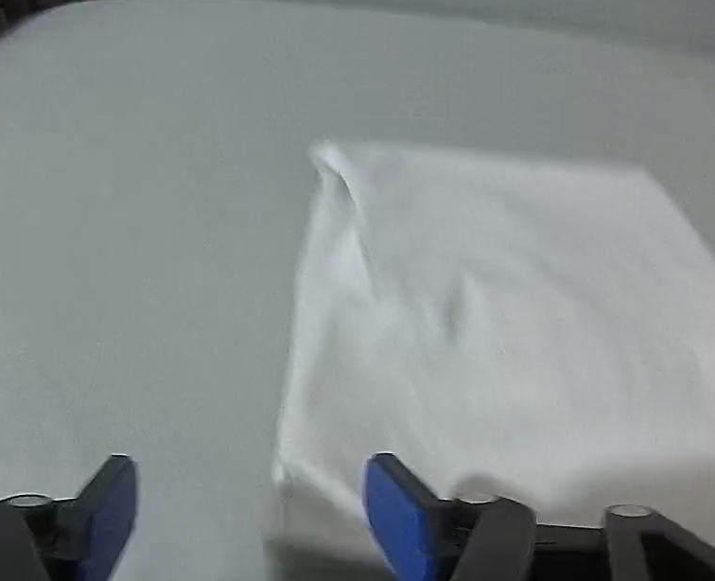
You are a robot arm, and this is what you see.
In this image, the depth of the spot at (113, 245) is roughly 33.2 centimetres.
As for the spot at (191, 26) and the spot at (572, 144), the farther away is the spot at (191, 26).
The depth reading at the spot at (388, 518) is 12.0 centimetres.
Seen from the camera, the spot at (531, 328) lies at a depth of 29.4 centimetres.
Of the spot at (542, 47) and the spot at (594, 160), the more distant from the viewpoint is the spot at (542, 47).
